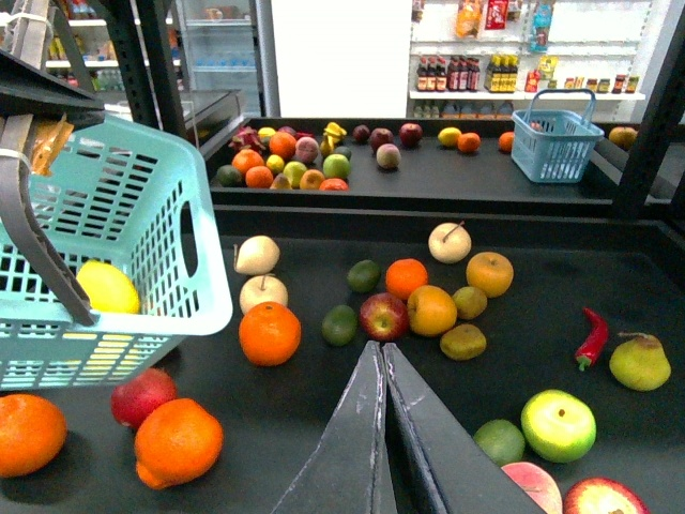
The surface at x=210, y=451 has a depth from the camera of 0.502 m.
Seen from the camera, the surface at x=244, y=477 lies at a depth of 0.517 m.
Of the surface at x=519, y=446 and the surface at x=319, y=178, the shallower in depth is the surface at x=519, y=446.
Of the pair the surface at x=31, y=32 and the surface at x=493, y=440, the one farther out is the surface at x=493, y=440.
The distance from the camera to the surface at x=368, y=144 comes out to 1.569 m.
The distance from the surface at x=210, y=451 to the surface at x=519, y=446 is 0.367 m.
